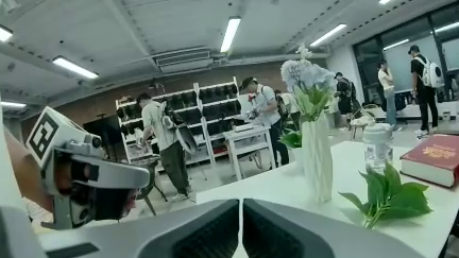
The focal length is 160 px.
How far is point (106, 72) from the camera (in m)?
3.350
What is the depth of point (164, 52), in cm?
339.6
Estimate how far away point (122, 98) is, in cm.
339.9
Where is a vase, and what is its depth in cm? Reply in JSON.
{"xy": [318, 170], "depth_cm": 35.6}
